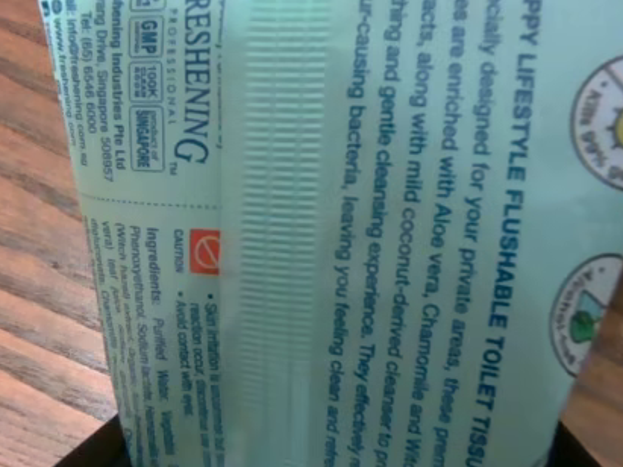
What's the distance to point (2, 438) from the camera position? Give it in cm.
10.4 cm.
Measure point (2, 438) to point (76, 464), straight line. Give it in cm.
6.0 cm.
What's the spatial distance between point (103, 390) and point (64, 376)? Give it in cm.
0.9 cm.
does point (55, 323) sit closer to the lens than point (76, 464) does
No.
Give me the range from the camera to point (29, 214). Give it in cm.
8.5 cm.
